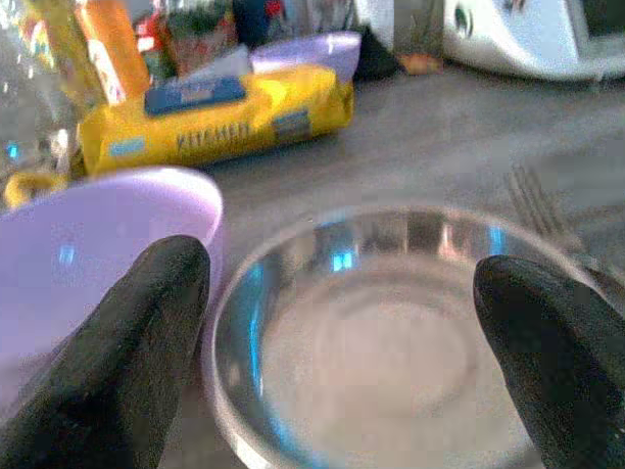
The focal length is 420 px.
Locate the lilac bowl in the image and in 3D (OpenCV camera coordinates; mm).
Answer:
[79,249], at (-123, 8, 216)

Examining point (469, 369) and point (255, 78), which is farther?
point (255, 78)

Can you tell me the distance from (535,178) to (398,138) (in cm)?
12.6

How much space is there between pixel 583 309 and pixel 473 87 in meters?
0.439

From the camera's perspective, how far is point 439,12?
1.716 feet

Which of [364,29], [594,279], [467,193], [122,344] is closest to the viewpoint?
[122,344]

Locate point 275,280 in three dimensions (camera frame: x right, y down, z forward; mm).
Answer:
(-18, 22, 197)

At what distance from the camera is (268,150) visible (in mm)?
388

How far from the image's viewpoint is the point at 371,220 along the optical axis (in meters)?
0.210

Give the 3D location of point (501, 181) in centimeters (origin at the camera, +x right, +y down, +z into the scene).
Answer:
(12.9, -3.6, 27.8)

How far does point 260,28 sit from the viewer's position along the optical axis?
21.61 inches

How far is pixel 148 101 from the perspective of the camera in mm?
361

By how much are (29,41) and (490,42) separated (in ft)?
1.844

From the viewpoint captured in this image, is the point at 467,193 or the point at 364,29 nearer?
the point at 467,193

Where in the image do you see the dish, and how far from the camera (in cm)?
[374,350], 17.6 cm

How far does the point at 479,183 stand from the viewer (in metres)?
0.280

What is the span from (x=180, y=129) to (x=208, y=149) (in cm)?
2.7

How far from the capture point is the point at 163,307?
0.240ft

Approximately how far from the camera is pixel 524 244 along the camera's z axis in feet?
0.649
